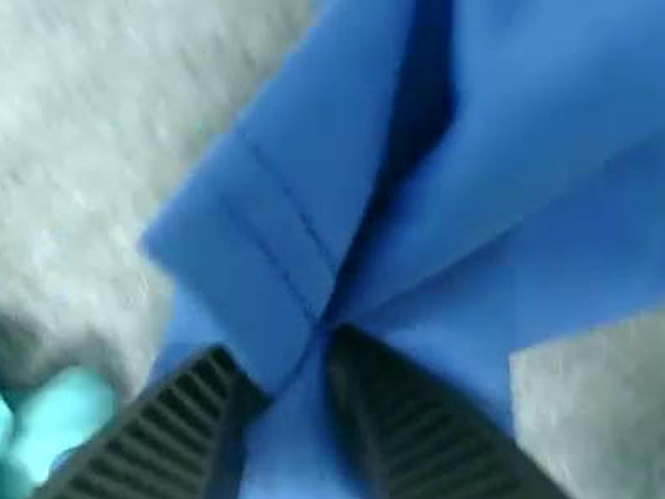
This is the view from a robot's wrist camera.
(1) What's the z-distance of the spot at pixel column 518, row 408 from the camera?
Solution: 247 mm
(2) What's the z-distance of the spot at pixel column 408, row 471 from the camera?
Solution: 96 mm
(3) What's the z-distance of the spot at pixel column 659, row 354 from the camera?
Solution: 237 mm
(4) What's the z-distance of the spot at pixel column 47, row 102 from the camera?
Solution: 251 mm
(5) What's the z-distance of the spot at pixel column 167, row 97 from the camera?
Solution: 243 mm
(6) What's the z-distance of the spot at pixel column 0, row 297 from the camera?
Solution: 269 mm
